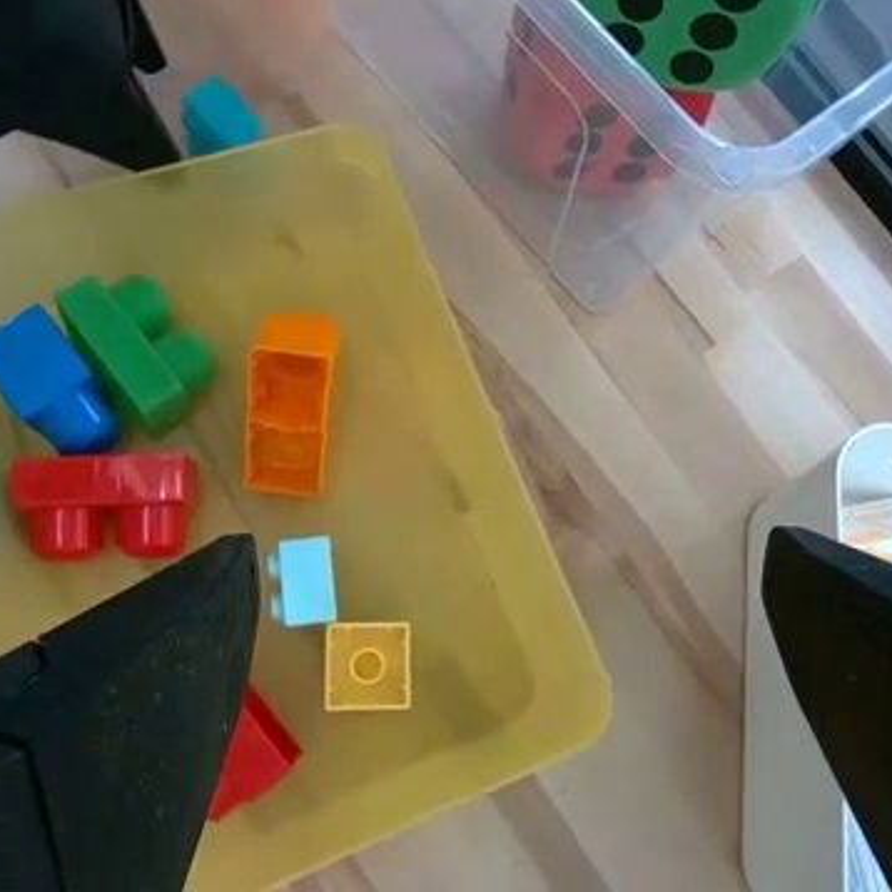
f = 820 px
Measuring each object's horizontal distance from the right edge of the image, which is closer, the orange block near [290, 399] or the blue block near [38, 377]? the orange block
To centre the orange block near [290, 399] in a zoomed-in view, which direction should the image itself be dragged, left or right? right
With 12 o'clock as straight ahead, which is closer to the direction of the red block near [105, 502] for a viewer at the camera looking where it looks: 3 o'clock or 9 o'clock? 9 o'clock
